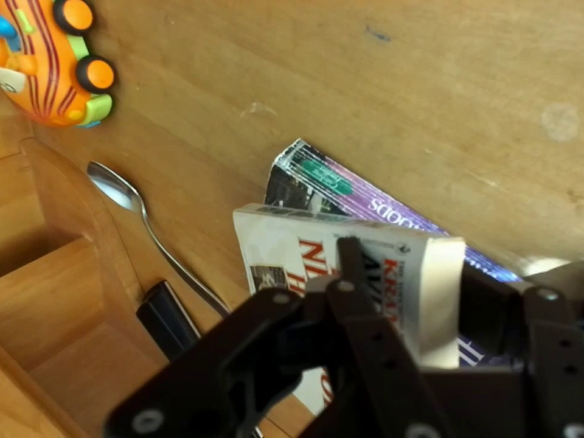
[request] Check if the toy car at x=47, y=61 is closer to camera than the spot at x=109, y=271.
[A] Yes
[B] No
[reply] A
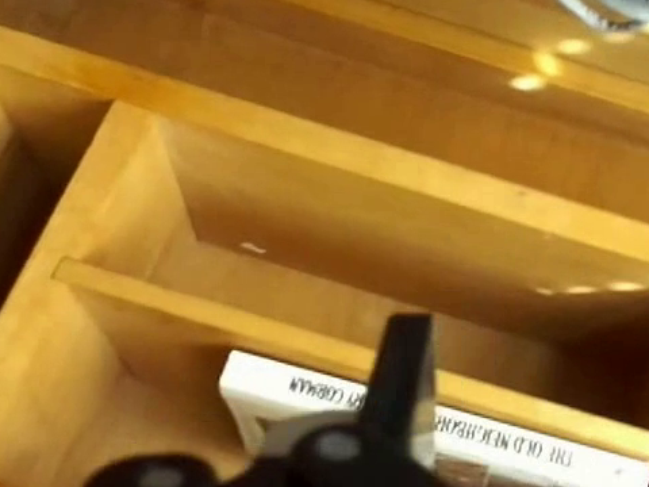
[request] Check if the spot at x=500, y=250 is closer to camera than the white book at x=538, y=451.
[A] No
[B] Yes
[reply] A
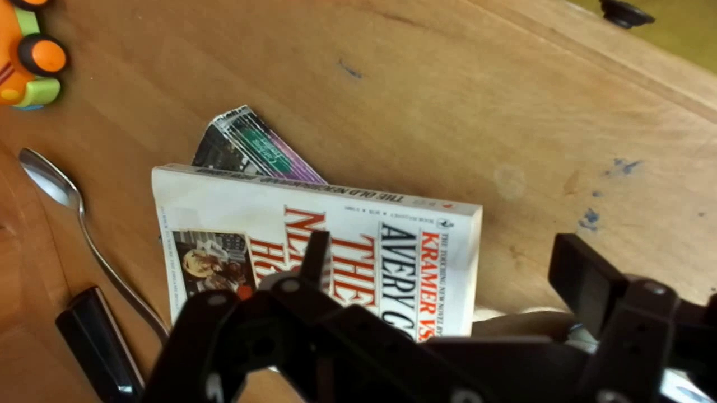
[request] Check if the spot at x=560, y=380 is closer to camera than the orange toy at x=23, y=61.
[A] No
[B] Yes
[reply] B
